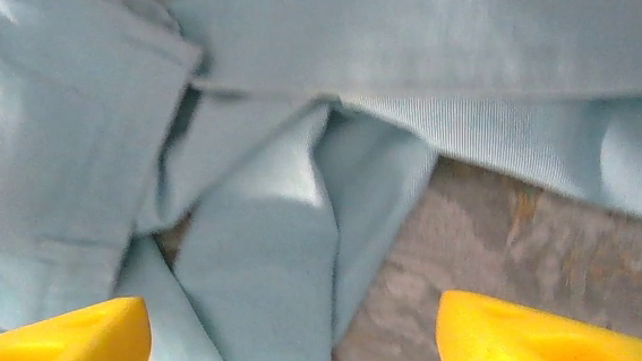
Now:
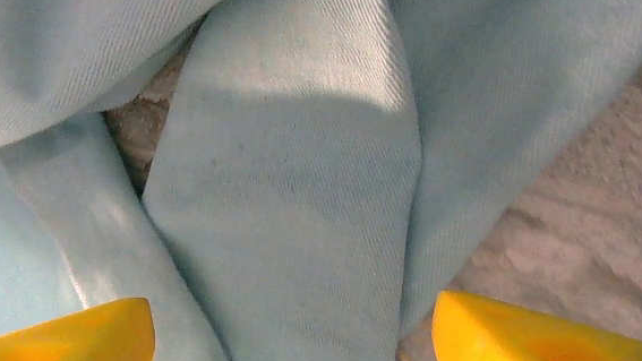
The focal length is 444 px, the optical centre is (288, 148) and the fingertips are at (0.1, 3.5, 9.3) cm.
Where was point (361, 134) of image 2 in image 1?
[303, 220]
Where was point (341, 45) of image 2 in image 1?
[291, 175]
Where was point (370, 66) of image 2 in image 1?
[306, 184]
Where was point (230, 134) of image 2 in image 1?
[231, 226]
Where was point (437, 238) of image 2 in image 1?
[348, 278]
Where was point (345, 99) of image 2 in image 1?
[294, 202]
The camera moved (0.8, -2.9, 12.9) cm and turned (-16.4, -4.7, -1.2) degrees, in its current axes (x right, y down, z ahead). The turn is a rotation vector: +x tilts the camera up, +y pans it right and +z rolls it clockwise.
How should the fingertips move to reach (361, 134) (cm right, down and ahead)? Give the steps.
Same point in image 1: (303, 220)
Lens distortion: small
Without the rotation = (303, 220) rotated by (16.4, 4.7, 1.2) degrees = (340, 93)
Shift in y = 93 − 134 = -41 px
Pixels from centre = 93 − 148 = -55 px
Depth = (focal length × move down − pixels from centre × move ahead) ÷ shift = (444 × (-2.9) − (-55) × 12.9) ÷ (-41) = (-1287.6 − (-709.5)) ÷ (-41) = -578.1 ÷ (-41) = 14.1 cm
Right of the camera = (x − centre x) × depth ÷ focal length = (361 − 288) × 14.1 ÷ 444 = 2.3 cm
Down from the camera = (y − centre y) × depth ÷ focal length = (134 − 148) × 14.1 ÷ 444 = -0.4 cm
From the fingertips = (right, down, depth) − fingertips = (2.3, -0.4, 14.1) − (0.1, 3.5, 9.3) = (2.2, -3.9, 4.8) cm
Between the fingers? no
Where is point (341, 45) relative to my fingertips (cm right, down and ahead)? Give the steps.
Same point in image 1: (291, 175)
Lens distortion: small
Without the rotation = (291, 175) rotated by (16.4, 4.7, 1.2) degrees = (329, 46)
Shift in x = 329 − 341 = -12 px
Pixels from centre = 329 − 288 = 41 px
Depth = (focal length × move right − pixels from centre × move ahead) ÷ shift = (444 × 0.8 − 41 × 12.9) ÷ (-12) = (355.2 − 528.9) ÷ (-12) = -173.7 ÷ (-12) = 14.5 cm
Right of the camera = (x − centre x) × depth ÷ focal length = (341 − 288) × 14.5 ÷ 444 = 1.7 cm
Down from the camera = (y − centre y) × depth ÷ focal length = (45 − 148) × 14.5 ÷ 444 = -3.4 cm
From the fingertips = (right, down, depth) − fingertips = (1.7, -3.4, 14.5) − (0.1, 3.5, 9.3) = (1.6, -6.9, 5.2) cm
Between the fingers? no
